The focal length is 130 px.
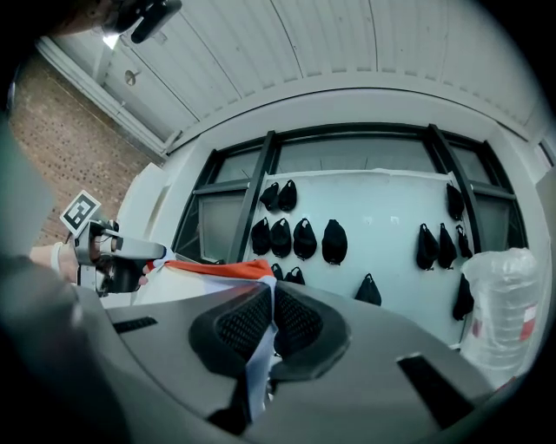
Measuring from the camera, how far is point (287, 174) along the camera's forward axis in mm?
1124

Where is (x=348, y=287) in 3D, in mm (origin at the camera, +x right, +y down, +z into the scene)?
(428, 404, 647)

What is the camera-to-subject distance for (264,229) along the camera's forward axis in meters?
0.95

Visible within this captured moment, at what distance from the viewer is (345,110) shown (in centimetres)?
92.5

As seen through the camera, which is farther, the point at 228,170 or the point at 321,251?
the point at 228,170

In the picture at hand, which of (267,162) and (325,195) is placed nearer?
(325,195)

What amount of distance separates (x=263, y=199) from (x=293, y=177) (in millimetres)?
329

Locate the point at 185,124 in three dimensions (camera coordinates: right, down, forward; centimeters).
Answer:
(-143.0, -150.0, 160.3)

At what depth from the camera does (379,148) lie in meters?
0.95

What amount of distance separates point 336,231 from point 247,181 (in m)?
0.84

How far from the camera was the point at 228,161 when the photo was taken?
1764mm

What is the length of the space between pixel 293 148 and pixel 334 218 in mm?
955

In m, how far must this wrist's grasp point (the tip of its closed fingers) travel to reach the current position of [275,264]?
0.80

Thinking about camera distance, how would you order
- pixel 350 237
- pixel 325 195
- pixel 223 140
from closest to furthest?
1. pixel 350 237
2. pixel 325 195
3. pixel 223 140

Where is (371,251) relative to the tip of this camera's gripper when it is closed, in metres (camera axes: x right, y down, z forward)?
(0.583, 0.147, 0.561)

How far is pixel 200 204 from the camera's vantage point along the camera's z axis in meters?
1.51

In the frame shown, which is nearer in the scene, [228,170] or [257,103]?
[257,103]

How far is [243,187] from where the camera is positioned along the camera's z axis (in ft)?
3.72

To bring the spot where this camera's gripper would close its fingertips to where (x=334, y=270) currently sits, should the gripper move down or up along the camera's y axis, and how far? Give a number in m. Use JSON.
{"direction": "down", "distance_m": 0.268}

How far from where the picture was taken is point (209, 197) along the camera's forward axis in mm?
1454

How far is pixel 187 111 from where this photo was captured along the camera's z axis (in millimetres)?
1378

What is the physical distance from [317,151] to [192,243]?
5.759 ft

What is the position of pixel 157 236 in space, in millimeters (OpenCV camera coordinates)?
(-1230, 198, 1107)

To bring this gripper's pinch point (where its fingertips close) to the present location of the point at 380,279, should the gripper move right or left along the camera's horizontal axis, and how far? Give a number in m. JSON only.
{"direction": "right", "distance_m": 0.608}

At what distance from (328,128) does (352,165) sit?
476 mm

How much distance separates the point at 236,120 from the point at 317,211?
1.33 m

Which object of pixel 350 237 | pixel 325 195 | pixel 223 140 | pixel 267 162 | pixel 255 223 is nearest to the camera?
pixel 350 237
